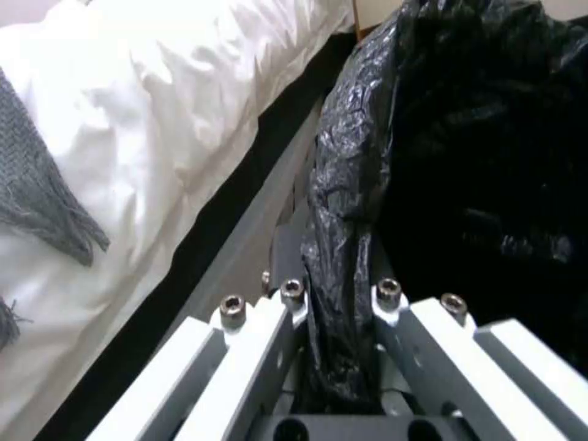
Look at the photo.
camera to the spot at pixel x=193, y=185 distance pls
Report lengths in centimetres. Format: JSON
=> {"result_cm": 49.2}
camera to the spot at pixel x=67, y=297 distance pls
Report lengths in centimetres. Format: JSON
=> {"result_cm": 32.3}
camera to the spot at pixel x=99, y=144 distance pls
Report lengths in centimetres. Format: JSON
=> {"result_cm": 35.4}
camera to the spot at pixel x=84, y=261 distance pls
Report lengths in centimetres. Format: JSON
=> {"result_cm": 33.4}
